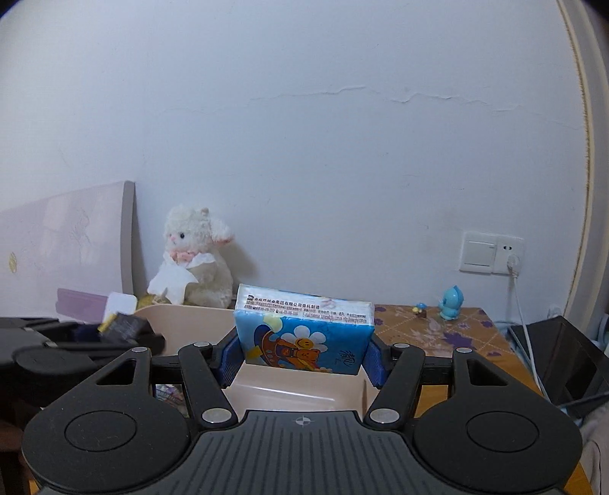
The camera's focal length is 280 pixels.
Distance of pixel (108,102) from the lens? Answer in centimetres. Round it. Just the number.
Answer:
54
Any idea how far pixel (108,102) is from pixel (419,125)? Answer in centimetres. Round it. Just the number.
Answer:
79
Depth estimate for pixel (270,44), please. Answer in centimetres. Round it. Just the number.
Answer:
46
If you measured from the camera, would pixel (356,329) or pixel (457,345) be closer?
Answer:
pixel (356,329)
